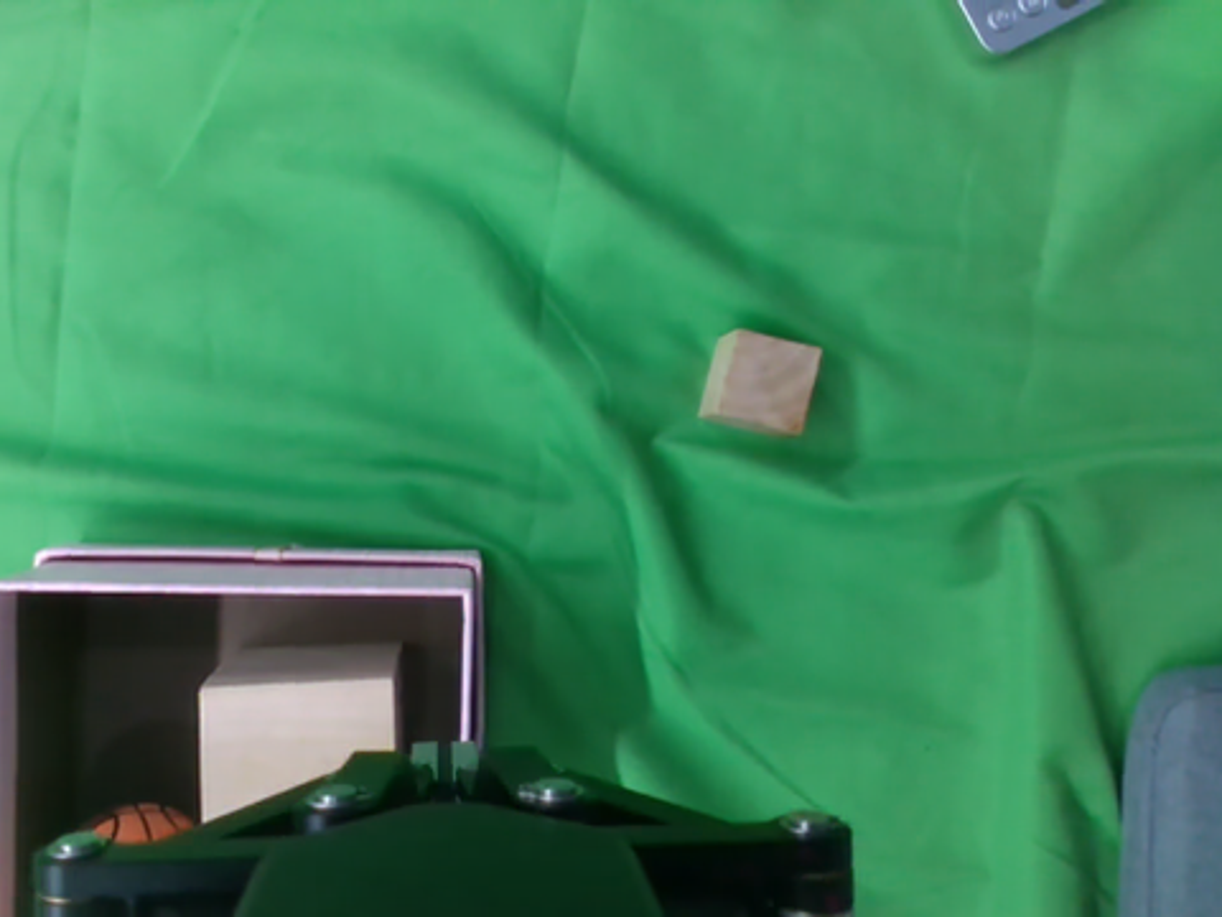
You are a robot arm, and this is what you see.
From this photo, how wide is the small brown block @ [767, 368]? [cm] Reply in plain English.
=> That'd be about 3.6 centimetres.
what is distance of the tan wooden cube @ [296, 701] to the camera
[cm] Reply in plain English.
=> It's roughly 35.9 centimetres from the lens.
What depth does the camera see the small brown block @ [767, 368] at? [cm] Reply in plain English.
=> Depth: 39.9 centimetres.
